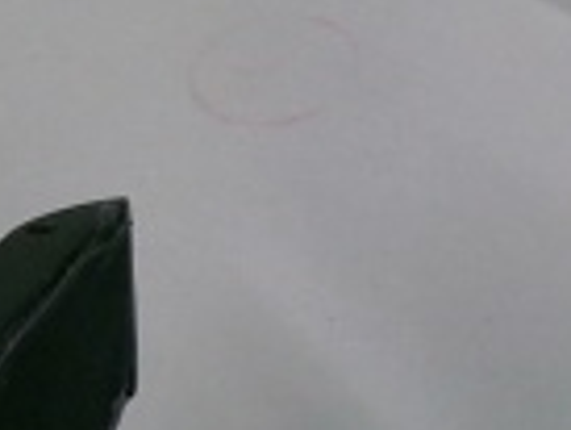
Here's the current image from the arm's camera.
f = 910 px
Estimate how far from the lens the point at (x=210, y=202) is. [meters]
0.185m, roughly.
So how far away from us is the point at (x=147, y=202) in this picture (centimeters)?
About 18.7cm.
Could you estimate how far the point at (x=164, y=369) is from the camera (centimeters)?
Roughly 15.9cm.
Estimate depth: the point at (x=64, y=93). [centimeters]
The depth is 21.5cm.
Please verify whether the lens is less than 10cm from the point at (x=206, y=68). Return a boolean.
False
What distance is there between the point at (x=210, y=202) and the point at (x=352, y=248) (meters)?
0.032m or so.
